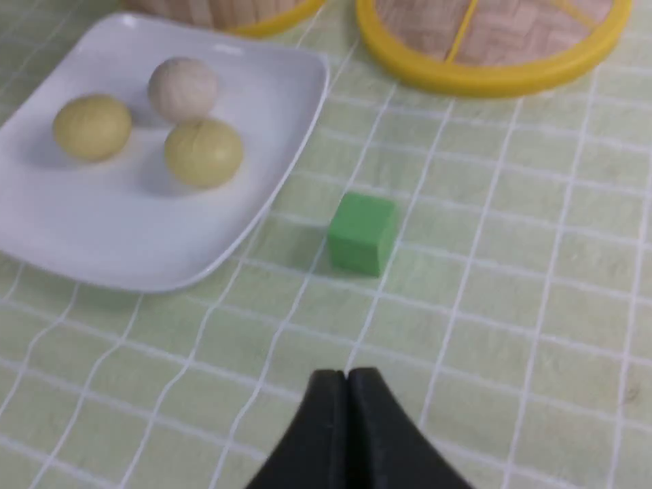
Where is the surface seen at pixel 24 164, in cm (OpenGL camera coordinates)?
(-23.4, 6.2, -47.8)

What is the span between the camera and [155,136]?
486 millimetres

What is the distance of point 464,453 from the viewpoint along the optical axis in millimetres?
327

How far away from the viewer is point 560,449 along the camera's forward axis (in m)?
0.324

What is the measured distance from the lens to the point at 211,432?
349mm

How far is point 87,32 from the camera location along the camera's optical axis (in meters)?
0.538

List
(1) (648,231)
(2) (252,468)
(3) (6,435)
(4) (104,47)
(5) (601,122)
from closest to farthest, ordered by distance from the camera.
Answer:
(2) (252,468)
(3) (6,435)
(1) (648,231)
(5) (601,122)
(4) (104,47)

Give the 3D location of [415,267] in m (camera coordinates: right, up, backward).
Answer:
(0.058, -0.015, -0.400)

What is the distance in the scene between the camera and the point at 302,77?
1.610 feet

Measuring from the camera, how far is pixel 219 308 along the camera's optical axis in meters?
0.398

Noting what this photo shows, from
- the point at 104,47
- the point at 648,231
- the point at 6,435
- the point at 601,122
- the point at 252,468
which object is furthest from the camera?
the point at 104,47

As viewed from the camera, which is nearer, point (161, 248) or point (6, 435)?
point (6, 435)

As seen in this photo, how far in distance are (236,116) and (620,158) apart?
0.284 meters

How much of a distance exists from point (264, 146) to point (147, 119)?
10.3cm

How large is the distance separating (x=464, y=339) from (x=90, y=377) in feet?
0.751

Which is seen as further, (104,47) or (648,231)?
(104,47)

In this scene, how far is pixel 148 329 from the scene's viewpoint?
39.4 centimetres

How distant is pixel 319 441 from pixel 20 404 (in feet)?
1.137

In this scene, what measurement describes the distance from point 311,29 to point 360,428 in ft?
1.679

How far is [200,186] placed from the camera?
439 millimetres

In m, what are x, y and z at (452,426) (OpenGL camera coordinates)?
(0.069, -0.100, -0.336)

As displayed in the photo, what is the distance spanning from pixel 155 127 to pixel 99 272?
13.6 centimetres

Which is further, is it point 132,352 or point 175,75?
point 175,75
